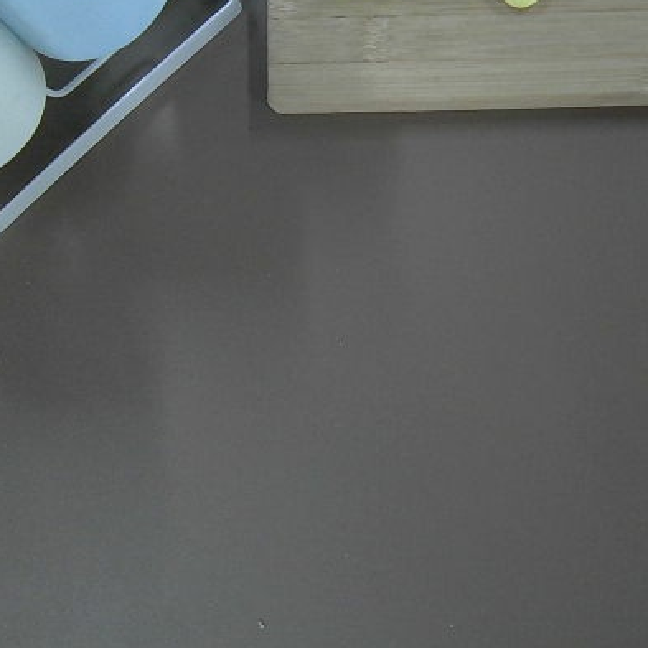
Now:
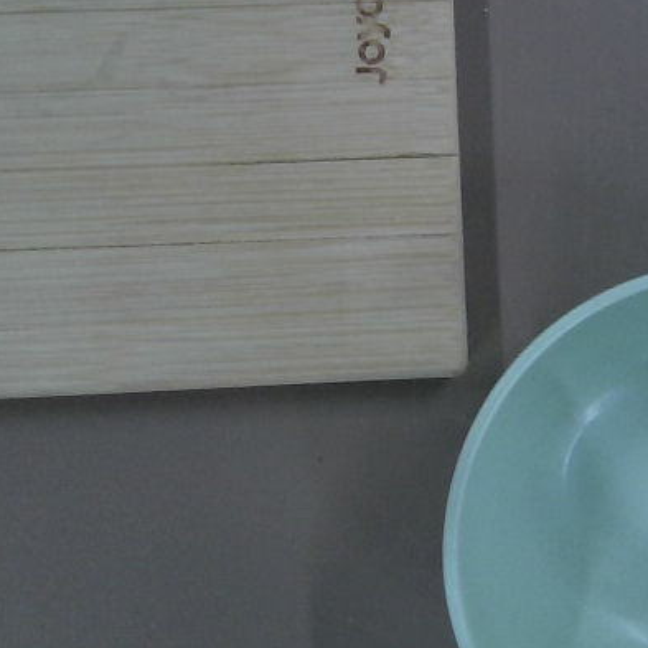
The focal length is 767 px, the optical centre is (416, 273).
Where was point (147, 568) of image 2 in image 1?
out of view
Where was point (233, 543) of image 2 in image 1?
out of view
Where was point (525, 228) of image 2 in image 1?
out of view
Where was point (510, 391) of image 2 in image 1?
out of view
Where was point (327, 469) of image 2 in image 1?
out of view
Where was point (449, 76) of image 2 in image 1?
out of view
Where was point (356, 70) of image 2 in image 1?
out of view
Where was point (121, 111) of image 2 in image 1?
out of view
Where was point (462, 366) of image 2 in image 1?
out of view
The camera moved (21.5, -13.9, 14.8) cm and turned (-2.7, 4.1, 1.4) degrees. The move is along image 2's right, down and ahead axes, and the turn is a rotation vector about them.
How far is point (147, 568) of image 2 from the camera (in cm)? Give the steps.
Match in image 1: out of view, so can't triangulate
Depth by eye ~ 23.1 cm
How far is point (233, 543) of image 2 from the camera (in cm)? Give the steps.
Match in image 1: out of view, so can't triangulate
Depth by eye ~ 23.2 cm
